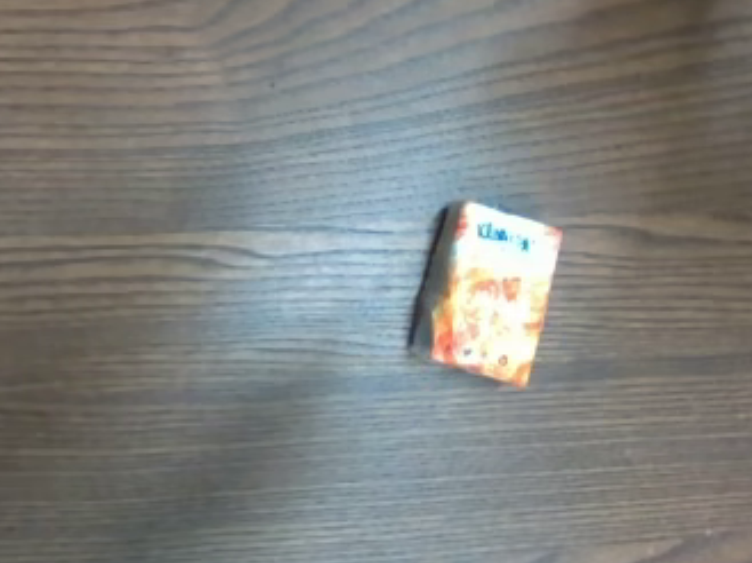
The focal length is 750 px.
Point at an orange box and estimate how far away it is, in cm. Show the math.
Location: (492, 266)
Edges: (465, 368), (510, 217)
Span in pixels = sqrt((510 - 465)**2 + (368 - 217)**2) = 158 px
Real span ~ 7.2 cm
Distance from the camera = focal length * real span / span in pixels = 750 * 7.2 / 158 = 34.2 cm
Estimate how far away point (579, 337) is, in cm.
36.9
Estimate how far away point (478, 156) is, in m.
0.368
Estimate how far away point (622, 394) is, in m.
0.371
